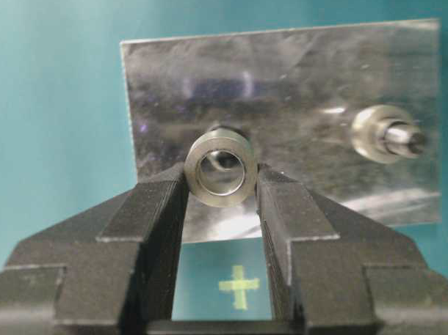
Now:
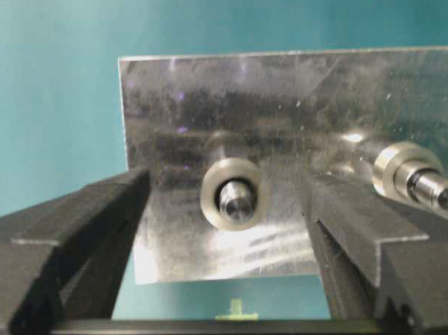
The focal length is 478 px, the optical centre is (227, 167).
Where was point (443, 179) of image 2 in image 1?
[411, 127]
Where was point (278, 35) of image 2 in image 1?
[264, 18]
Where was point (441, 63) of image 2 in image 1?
[410, 34]
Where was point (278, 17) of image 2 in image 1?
[263, 2]
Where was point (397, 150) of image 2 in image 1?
[372, 110]
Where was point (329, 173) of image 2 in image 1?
[315, 139]
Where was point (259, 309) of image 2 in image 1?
[258, 274]
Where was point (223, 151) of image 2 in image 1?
[217, 122]
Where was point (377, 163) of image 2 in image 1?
[354, 126]
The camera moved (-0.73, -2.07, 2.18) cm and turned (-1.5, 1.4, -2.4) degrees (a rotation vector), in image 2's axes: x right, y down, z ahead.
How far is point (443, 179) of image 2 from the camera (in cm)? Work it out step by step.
Match in image 1: (411, 127)
Lens distortion: small
Without the rotation = (411, 127) rotated by (1.5, -1.4, 2.4) degrees = (400, 122)
Shift in y = 122 - 179 = -57 px
Pixels from centre = 122 - 167 = -45 px
Depth = (focal length * move down - pixels from centre * move ahead) / shift = (478 * (-2.07) - (-45) * 2.18) / (-57) = (-989.46 - (-98.1)) / (-57) = -891.36 / (-57) = 15.6 cm
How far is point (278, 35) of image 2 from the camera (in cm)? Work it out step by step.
Match in image 1: (264, 18)
Lens distortion: small
Without the rotation = (264, 18) rotated by (1.5, -1.4, 2.4) degrees = (259, 6)
Shift in y = 6 - 35 = -29 px
Pixels from centre = 6 - 167 = -161 px
Depth = (focal length * move down - pixels from centre * move ahead) / shift = (478 * (-2.07) - (-161) * 2.18) / (-29) = (-989.46 - (-350.98)) / (-29) = -638.48 / (-29) = 22.0 cm
